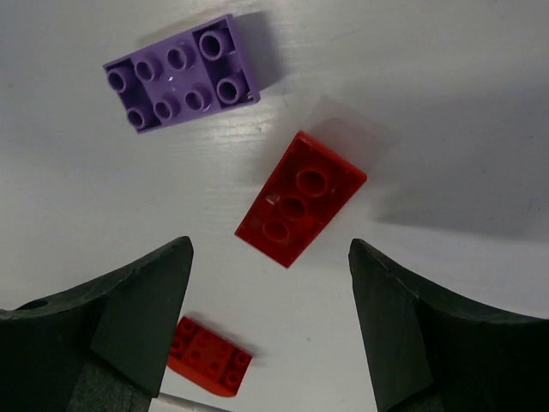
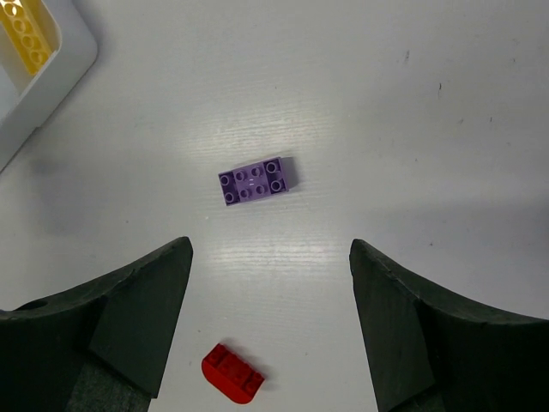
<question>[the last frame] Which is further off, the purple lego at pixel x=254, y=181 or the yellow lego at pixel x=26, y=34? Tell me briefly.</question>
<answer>The yellow lego is further away.</answer>
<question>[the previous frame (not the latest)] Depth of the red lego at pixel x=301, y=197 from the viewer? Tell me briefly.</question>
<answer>Roughly 142 mm from the viewpoint.</answer>
